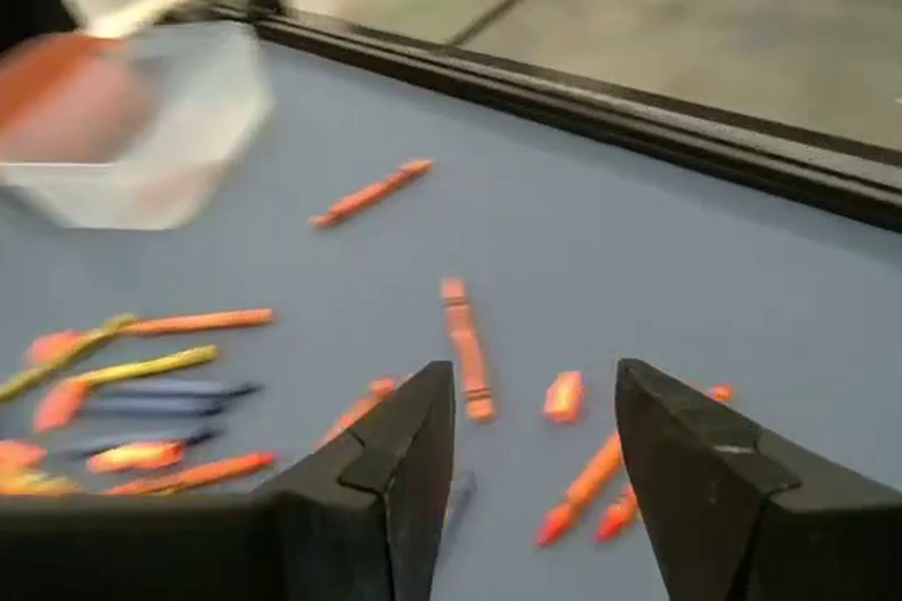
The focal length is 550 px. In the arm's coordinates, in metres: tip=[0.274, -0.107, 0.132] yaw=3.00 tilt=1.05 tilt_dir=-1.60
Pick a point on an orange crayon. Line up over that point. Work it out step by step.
Orange crayon: at (612, 523)
Spot straight below the gripper: (575, 565)
Error right in the image ≈ 0.016 m
Error up in the image ≈ 0.014 m
Image right, in the arm's axes = (cos(yaw), sin(yaw)) = (cos(3.00), sin(3.00)) = (-0.990, 0.141)
Image up, in the arm's axes = (-sin(yaw), cos(yaw)) = (-0.141, -0.990)
Move = error right · image right + error up · image up = 0.016 · (-0.990, 0.141) + 0.014 · (-0.141, -0.990) = (-0.018, -0.012) m
Target = tip + move = (0.274, -0.107) + (-0.018, -0.012) = (0.256, -0.119) m
Length of the move = √((-0.018)² + (-0.012)²) = 0.022 m
Lined up already (within 0.02 m)? 0.022 ≥ 0.02, so no
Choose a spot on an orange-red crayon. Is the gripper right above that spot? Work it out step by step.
Orange-red crayon: at (415, 167)
Spot straight below the gripper: (575, 565)
Error right in the image ≈ -0.087 m
Error up in the image ≈ 0.263 m
Image right, in the arm's axes = (cos(yaw), sin(yaw)) = (cos(3.00), sin(3.00)) = (-0.990, 0.141)
Image up, in the arm's axes = (-sin(yaw), cos(yaw)) = (-0.141, -0.990)
Move = error right · image right + error up · image up = -0.087 · (-0.990, 0.141) + 0.263 · (-0.141, -0.990) = (0.049, -0.273) m
Target = tip + move = (0.274, -0.107) + (0.049, -0.273) = (0.323, -0.380) m
Length of the move = √(0.049² + (-0.273)²) = 0.277 m
Lined up (within 0.02 m)? 0.277 ≥ 0.02, so no
